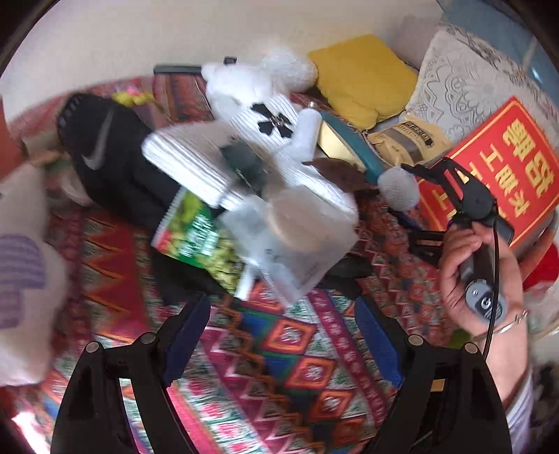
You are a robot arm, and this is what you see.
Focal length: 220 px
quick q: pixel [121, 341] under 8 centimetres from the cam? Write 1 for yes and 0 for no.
0
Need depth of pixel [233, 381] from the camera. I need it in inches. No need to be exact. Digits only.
5
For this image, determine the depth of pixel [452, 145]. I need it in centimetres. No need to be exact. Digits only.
44
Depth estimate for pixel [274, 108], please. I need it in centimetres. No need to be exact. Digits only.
23
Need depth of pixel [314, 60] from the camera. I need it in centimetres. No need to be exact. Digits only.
50
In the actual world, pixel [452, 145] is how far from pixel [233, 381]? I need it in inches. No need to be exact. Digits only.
29
